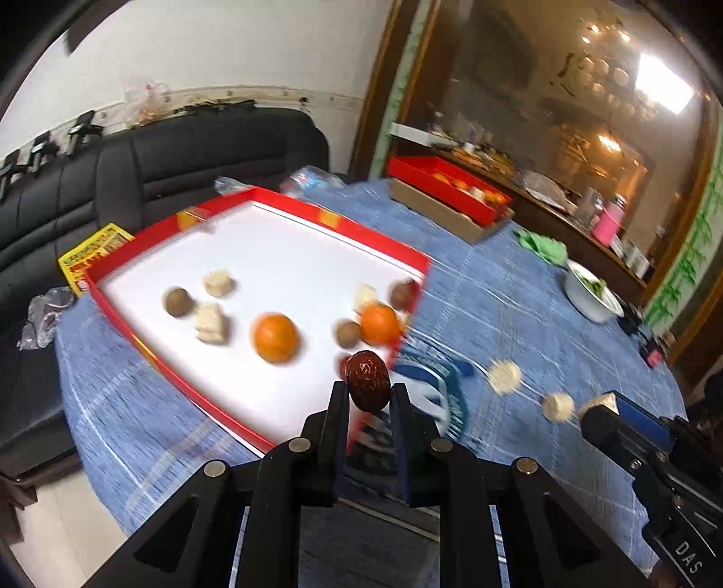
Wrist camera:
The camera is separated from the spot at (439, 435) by 85 mm.
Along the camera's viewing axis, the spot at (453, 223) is 450 mm out.
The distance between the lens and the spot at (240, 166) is 903 mm.
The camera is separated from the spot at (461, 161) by 850 mm.
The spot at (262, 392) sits 167 mm from the camera.
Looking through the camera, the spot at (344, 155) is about 1431 mm away.
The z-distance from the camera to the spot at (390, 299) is 261 mm.
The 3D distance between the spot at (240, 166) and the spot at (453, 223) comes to 907 mm.
